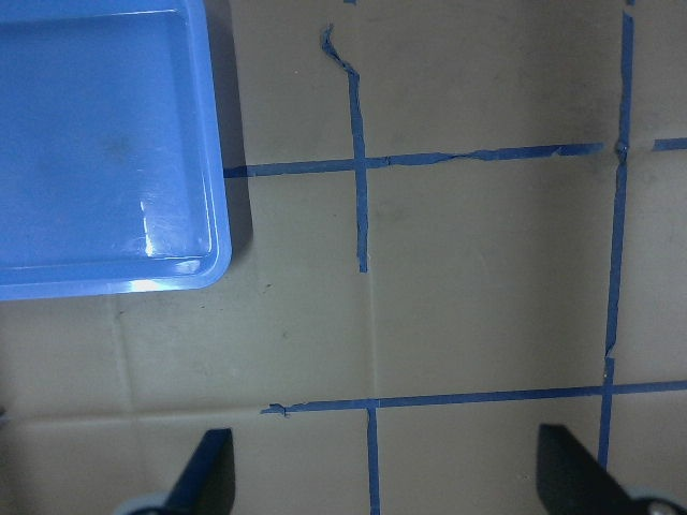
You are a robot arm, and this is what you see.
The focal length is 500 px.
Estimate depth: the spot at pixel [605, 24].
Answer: Around 42.2 centimeters.
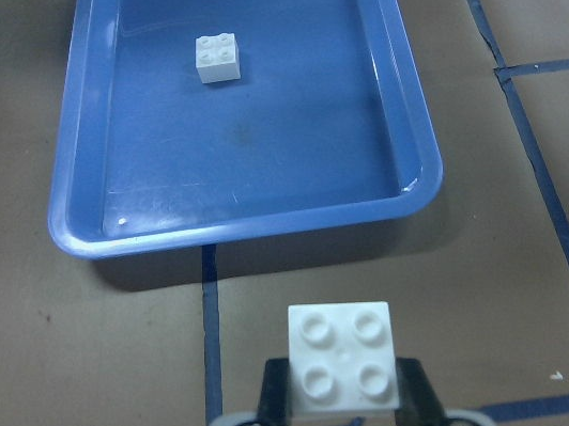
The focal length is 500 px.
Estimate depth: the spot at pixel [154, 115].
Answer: Around 39.6 centimeters.
